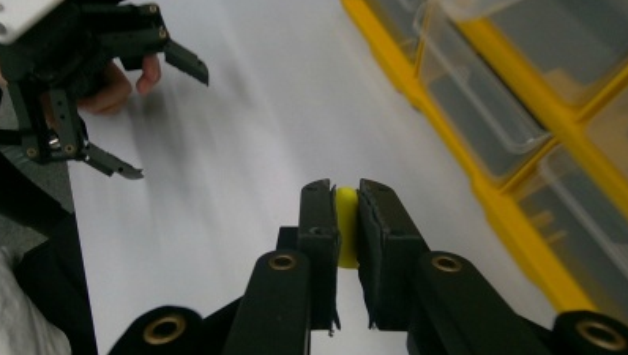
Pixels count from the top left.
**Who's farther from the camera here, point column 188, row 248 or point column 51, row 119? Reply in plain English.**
That's point column 188, row 248.

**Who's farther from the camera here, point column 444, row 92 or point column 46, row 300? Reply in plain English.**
That's point column 46, row 300.

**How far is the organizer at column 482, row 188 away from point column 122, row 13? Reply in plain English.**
I get 11.7 in.

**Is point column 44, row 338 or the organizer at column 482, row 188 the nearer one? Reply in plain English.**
I'd say the organizer at column 482, row 188.

